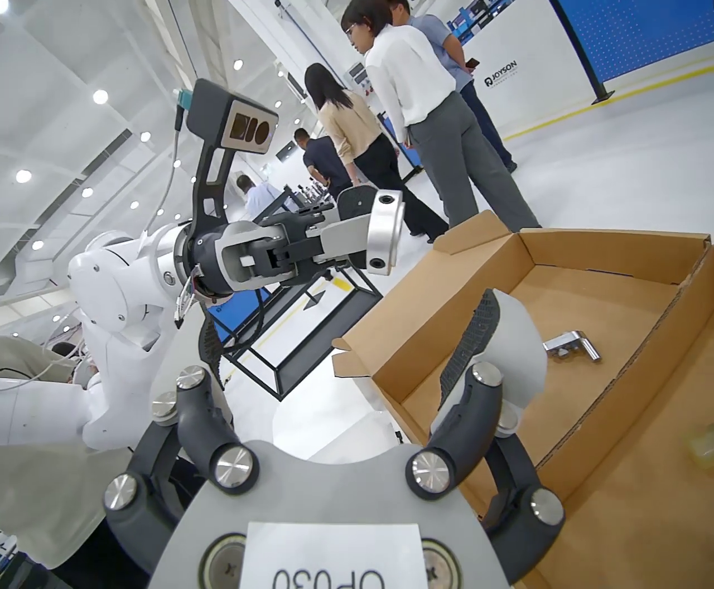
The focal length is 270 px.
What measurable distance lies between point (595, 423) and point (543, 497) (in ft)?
0.655

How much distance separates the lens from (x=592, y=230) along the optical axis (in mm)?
298

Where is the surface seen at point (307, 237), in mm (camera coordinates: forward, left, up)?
(175, 24, 36)

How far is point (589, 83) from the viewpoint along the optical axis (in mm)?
2151

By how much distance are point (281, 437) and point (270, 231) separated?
0.512m

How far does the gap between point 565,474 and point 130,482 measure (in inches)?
11.06

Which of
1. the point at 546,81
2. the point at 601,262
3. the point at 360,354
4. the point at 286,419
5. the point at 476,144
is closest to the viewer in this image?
the point at 601,262

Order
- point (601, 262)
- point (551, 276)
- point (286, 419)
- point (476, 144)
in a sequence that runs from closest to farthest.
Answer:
point (601, 262), point (551, 276), point (286, 419), point (476, 144)

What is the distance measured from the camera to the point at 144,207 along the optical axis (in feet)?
16.419

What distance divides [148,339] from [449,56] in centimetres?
229.8

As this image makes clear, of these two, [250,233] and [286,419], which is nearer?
[250,233]

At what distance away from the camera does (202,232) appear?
218 mm

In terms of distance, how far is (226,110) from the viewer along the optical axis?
0.537 feet

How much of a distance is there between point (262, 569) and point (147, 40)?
5.038m

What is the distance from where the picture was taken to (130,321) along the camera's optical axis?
248mm

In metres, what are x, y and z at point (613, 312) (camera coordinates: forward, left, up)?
(0.282, -0.305, -0.020)

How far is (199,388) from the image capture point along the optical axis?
80 millimetres

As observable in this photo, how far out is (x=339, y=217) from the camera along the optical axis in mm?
188

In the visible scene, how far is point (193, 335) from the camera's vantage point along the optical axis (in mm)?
99

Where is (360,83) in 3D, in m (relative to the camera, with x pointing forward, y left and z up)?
(3.720, -0.251, 3.023)

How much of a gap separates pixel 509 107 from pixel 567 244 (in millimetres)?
3655

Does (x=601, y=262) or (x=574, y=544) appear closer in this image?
(x=574, y=544)

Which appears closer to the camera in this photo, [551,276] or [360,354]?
[551,276]
